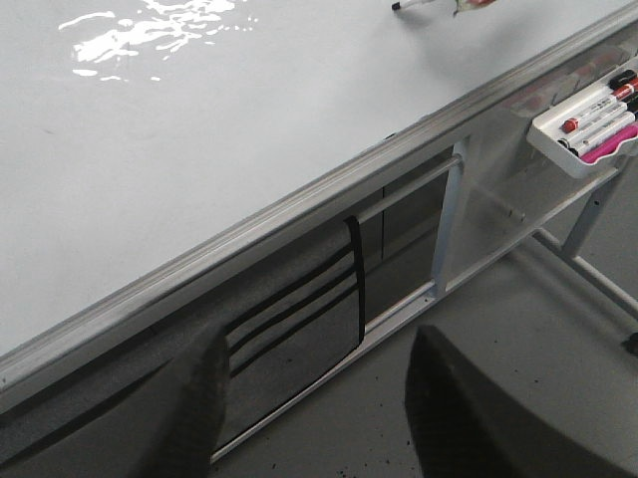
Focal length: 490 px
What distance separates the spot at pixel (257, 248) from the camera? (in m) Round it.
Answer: 0.36 m
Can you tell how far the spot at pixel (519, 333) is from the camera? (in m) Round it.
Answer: 1.14 m
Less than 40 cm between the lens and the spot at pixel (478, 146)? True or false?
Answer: false
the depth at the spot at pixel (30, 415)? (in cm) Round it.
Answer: 38 cm
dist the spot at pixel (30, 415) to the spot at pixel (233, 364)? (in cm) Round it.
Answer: 18 cm
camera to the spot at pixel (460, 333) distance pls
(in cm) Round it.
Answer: 115 cm
